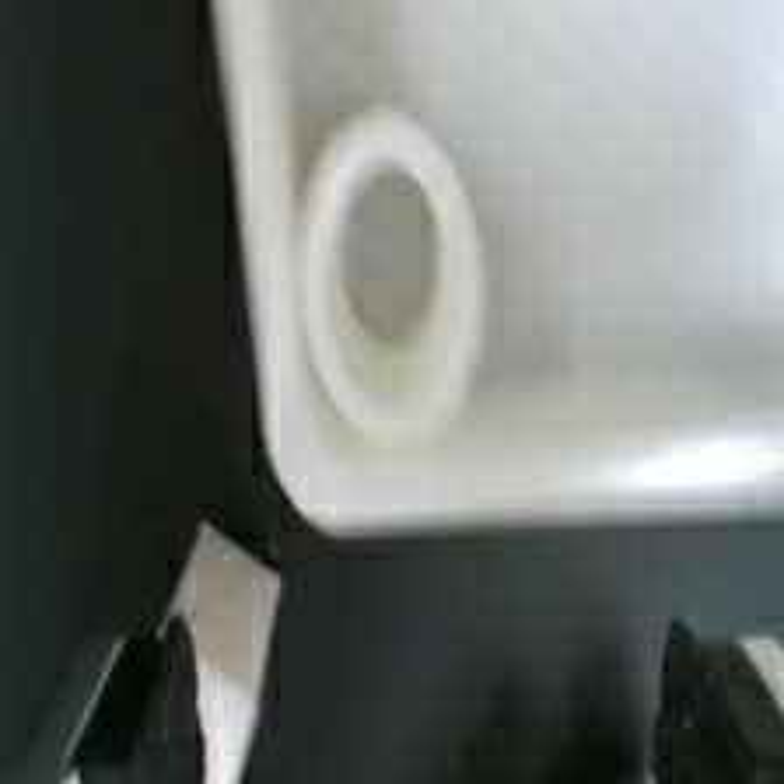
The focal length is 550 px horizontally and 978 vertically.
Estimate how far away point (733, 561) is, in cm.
14.7
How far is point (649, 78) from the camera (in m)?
0.127
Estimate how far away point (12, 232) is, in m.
0.130
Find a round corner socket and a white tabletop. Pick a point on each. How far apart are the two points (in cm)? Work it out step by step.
Round corner socket: at (386, 274), depth ~ 13.2 cm
White tabletop: at (561, 211), depth ~ 13.2 cm
Difference across the image ~ 4.2 cm
Depth difference = 13.2 - 13.2 = 0.0 cm
Distance = sqrt(difference across the image**2 + depth difference**2) = sqrt(4.2**2 + 0.0**2) = 4.2 cm
